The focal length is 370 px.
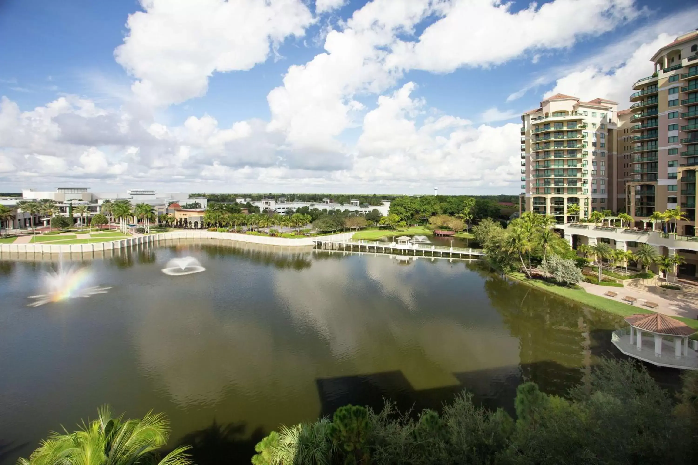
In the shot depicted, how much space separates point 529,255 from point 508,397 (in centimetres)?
2846

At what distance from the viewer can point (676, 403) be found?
12062 millimetres

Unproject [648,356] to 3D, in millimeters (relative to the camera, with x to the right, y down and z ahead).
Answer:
(16937, 7042, 20703)

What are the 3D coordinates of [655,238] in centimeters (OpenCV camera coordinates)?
(3202, 60, 3825)

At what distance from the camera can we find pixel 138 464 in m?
7.46

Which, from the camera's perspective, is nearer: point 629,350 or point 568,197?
point 629,350

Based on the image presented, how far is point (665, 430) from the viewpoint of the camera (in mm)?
8148

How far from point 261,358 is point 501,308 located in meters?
21.9

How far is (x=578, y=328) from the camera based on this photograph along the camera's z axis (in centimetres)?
2750

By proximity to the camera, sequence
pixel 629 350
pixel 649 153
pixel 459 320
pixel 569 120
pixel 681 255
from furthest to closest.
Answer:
pixel 569 120 > pixel 649 153 > pixel 681 255 > pixel 459 320 > pixel 629 350

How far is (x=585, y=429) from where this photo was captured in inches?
354

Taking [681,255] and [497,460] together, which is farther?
[681,255]

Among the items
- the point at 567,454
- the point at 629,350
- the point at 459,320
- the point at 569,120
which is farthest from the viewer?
the point at 569,120

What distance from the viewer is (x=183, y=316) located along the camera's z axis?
1211 inches

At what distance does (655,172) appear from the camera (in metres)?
47.8

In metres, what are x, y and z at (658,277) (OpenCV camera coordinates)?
(31.96, 4.64, 37.72)

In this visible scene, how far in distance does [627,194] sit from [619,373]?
177 feet

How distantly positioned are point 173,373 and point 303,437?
13.1 metres

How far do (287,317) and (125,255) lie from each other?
4608 cm

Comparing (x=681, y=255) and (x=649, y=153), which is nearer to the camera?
(x=681, y=255)

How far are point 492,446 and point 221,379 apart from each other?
1519 centimetres

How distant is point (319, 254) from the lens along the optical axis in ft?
214

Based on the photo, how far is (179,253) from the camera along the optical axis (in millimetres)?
66750
